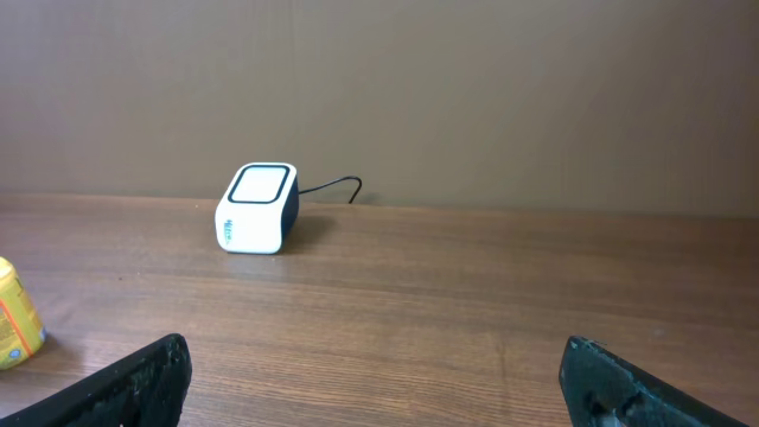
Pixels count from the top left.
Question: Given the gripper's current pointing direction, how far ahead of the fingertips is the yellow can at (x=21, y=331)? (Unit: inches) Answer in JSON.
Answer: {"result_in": 7.5}

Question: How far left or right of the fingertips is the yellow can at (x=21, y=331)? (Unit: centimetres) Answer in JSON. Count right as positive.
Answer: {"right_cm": -31.6}

